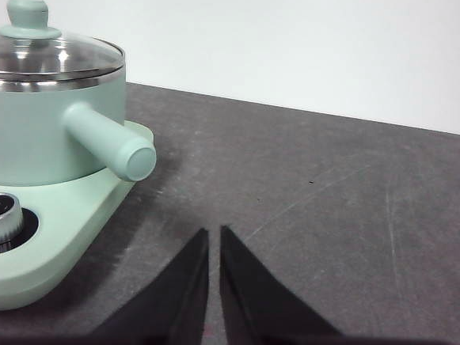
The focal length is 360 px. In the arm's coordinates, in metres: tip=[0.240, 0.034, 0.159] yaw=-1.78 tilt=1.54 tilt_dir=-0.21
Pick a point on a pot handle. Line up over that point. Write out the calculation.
Pot handle: at (109, 143)
Going straight down, the gripper lands: below the picture
Offset right in the picture ≈ -0.070 m
Offset up in the picture ≈ 0.122 m
Picture right, in the arm's axes = (cos(yaw), sin(yaw)) = (cos(-1.78), sin(-1.78)) = (-0.208, -0.978)
Picture up, in the arm's axes = (-sin(yaw), cos(yaw)) = (0.978, -0.208)
Move = offset right × picture right + offset up × picture up = -0.070 × (-0.208, -0.978) + 0.122 × (0.978, -0.208) = (0.134, 0.043) m
Target = tip + move = (0.240, 0.034) + (0.134, 0.043) = (0.374, 0.077) m
Length of the move = √(0.134² + 0.043²) = 0.141 m
Lined up before moving (within 0.02 m)? 0.141 ≥ 0.02, so no
